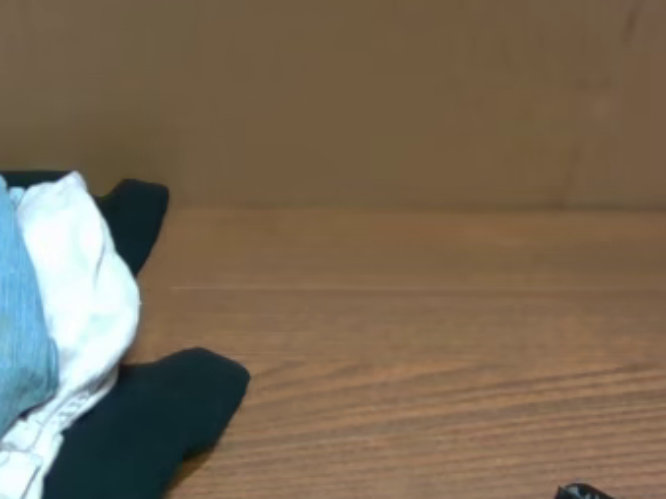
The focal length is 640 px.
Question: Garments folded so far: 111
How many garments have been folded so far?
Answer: So far, 111 garments have been folded.

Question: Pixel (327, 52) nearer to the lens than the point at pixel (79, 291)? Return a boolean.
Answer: False

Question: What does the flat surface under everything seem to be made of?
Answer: It looks like wood, or something with a wood-grain finish.

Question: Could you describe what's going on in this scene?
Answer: Several pieces of fabric or clothing in black, white and light blue are bunched together at the left side of a wooden surface. A plain brown panel stands behind them, and the rest of the surface is mostly empty. A small dark object just peeks in at the bottom right edge.

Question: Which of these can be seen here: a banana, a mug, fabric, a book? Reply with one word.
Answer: Fabric

